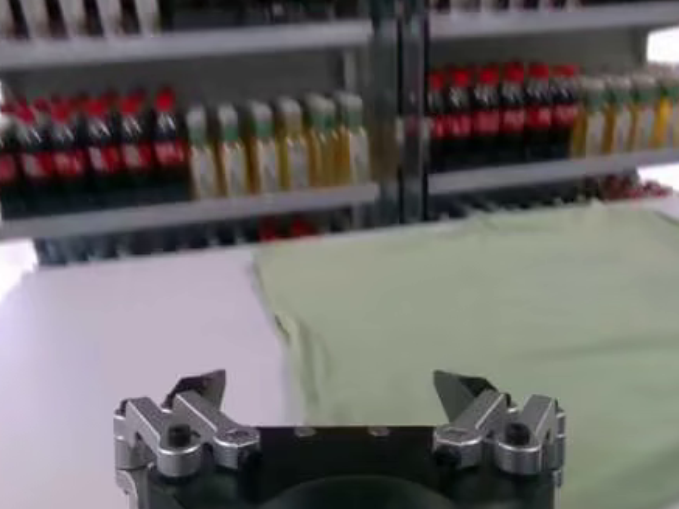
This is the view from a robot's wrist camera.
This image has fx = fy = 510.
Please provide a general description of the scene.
A gripper with two metallic fingers is positioned in front of a pale surface partly covered by a light green fabric. Behind it, shelves hold rows of bottled drinks, and the background appears somewhat blurred.
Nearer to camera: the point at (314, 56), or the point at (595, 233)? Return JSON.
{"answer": "point at (595, 233)"}
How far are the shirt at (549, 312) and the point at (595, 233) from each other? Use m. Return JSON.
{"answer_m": 0.237}
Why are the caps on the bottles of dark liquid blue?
The caps are red, not blue.
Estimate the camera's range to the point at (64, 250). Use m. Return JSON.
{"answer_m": 1.293}
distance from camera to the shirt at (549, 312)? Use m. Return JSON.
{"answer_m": 0.479}
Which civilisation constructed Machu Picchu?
The Inca civilisation.
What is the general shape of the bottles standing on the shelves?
The bottles are tall and roughly cylindrical, narrowing towards the top.
